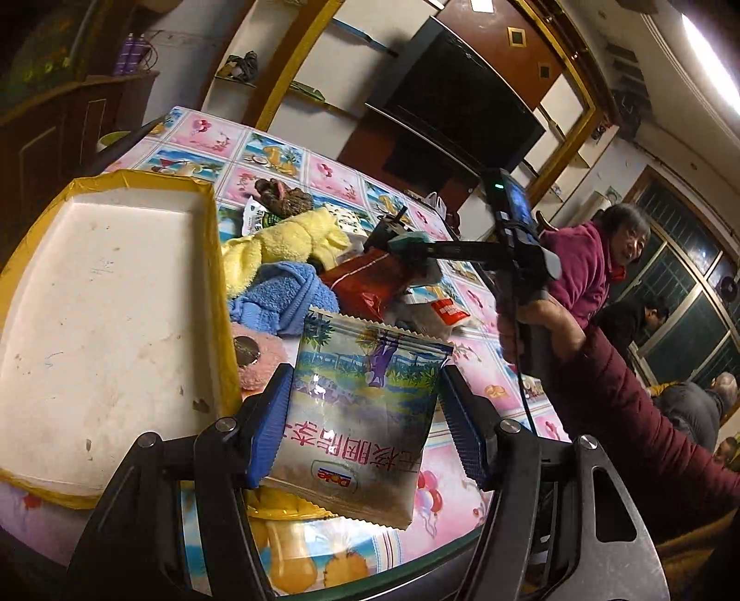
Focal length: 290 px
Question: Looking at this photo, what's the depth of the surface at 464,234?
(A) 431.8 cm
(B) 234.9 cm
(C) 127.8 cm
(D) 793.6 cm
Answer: (B)

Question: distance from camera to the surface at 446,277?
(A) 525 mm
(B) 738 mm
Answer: (A)

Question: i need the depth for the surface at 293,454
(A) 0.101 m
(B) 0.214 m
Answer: (A)

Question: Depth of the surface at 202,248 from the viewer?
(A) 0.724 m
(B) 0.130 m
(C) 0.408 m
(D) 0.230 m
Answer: (D)

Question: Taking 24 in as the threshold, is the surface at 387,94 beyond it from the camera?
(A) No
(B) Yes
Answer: (B)

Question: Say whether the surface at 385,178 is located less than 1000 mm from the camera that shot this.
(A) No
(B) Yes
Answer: (A)

